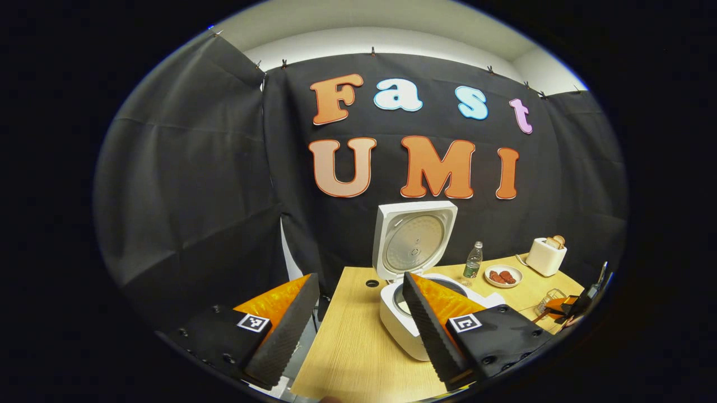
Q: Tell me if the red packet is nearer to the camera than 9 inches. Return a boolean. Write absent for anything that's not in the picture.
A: absent
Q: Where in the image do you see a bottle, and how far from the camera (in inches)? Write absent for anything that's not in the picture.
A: (473, 261), 22 inches
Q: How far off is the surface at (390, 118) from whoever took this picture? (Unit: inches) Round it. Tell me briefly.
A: That's 29 inches.
